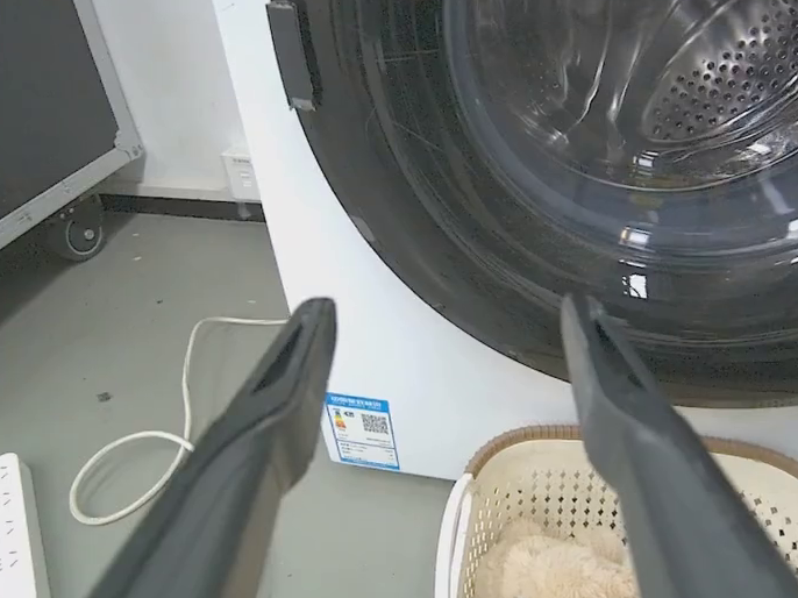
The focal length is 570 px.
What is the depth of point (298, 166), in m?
0.41
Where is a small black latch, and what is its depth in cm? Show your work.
Position in the image: (285, 16)
Edges: (282, 1), (306, 109)
Span in the image = √((306 − 282)² + (109 − 1)²) = 111 px
Real span ≈ 6.0 cm
Depth = focal length × real span ÷ span in the image = 570 × 6.0 ÷ 111 = 30.8 cm
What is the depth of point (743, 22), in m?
0.34
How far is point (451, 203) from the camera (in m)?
0.38
